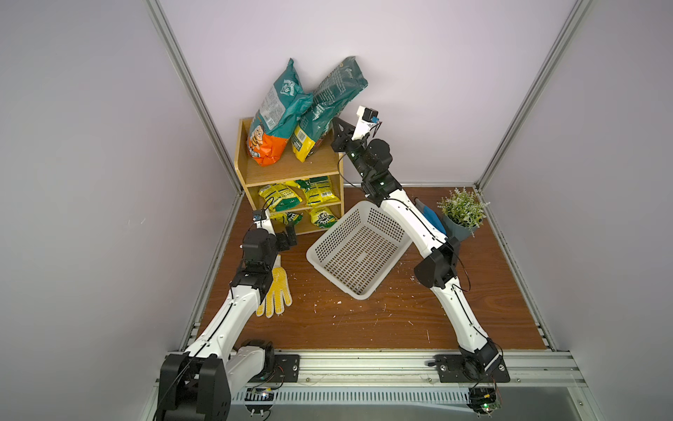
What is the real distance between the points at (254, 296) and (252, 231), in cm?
16.5
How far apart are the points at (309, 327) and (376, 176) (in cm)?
53.6
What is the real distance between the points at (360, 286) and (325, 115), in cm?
58.8
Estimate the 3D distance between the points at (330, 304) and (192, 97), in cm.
87.6
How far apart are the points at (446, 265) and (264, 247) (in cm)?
46.0
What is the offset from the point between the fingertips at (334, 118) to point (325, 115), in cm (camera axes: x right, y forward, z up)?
-2.8, 0.9, 1.1
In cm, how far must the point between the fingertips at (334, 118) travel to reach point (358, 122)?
10.1
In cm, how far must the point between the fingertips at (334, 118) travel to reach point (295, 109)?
11.3
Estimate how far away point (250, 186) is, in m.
0.801
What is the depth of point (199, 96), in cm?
91.4
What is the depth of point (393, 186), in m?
0.681
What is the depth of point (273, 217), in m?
1.040
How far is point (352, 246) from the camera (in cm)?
101.5
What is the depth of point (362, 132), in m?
0.687
